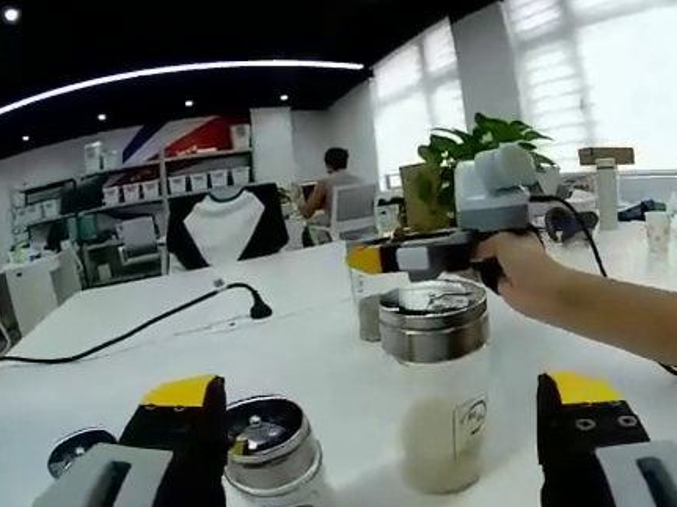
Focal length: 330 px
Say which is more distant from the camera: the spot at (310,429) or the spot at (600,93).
spot at (600,93)
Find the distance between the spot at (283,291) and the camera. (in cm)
65
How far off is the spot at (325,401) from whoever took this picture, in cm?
27
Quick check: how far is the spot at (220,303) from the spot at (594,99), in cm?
241
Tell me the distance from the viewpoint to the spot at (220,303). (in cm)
60
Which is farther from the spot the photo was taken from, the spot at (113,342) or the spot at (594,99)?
spot at (594,99)
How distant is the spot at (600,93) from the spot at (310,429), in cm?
247
